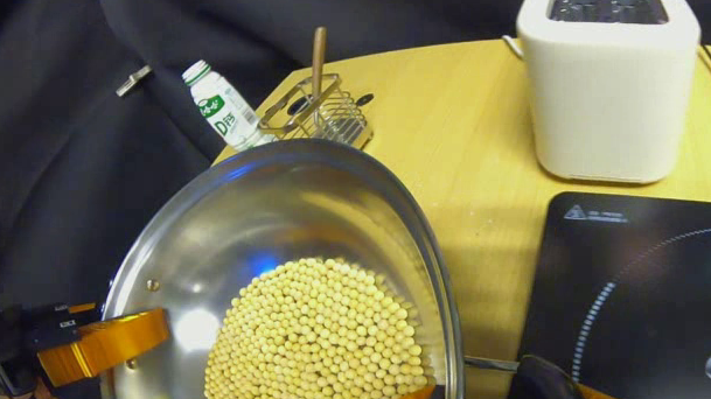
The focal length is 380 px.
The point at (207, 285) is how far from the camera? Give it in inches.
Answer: 10.8
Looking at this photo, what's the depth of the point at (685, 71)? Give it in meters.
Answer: 0.164
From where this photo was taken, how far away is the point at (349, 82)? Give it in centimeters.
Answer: 68.8
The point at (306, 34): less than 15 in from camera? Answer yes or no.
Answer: No.
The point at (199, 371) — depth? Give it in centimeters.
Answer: 24.9
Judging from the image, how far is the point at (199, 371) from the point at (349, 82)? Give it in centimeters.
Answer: 59.3
